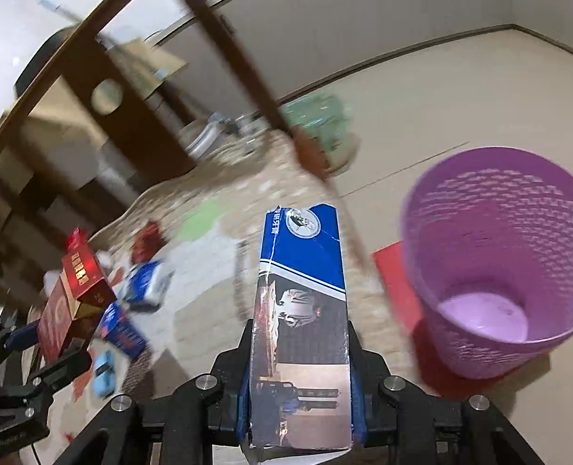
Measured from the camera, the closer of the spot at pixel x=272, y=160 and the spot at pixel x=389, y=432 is the spot at pixel x=389, y=432.
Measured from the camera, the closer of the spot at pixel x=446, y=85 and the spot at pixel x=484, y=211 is the spot at pixel x=484, y=211.
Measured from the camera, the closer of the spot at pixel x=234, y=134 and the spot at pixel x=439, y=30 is the spot at pixel x=234, y=134.
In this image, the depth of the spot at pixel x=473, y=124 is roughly 82.7 cm.
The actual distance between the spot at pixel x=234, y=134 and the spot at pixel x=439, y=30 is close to 145.3 cm.
